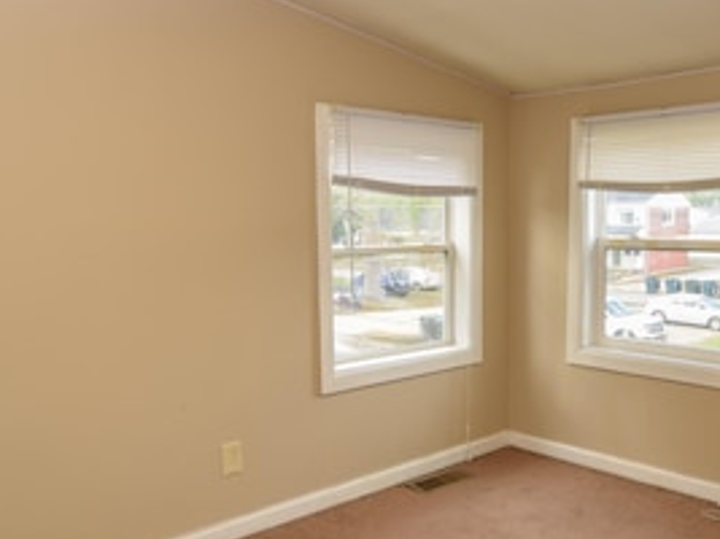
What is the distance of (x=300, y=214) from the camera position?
10.7 feet

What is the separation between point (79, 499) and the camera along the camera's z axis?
272 cm

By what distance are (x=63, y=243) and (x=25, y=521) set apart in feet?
3.12

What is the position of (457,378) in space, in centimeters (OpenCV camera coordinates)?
(53, 58, 397)

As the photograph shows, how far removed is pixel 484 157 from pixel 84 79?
2.08 metres

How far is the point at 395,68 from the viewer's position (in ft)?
11.7

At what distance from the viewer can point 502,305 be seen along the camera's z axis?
418 cm

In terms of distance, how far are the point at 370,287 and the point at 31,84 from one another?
5.66 feet

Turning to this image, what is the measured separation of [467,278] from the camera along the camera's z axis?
4.01 meters

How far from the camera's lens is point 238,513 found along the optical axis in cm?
313

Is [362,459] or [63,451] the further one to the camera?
[362,459]

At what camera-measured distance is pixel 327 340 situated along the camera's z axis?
3362 millimetres

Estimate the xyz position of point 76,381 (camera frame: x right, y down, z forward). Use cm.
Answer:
(-98, 40, 270)

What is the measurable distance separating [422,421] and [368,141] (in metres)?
1.43

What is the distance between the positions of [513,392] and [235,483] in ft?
5.87

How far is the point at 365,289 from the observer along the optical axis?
3628 millimetres

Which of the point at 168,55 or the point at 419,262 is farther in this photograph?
the point at 419,262

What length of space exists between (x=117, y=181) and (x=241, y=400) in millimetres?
1003

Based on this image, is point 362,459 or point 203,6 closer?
point 203,6

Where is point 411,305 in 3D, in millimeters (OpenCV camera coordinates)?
(276, 192, 3885)

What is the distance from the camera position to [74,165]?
2648 mm
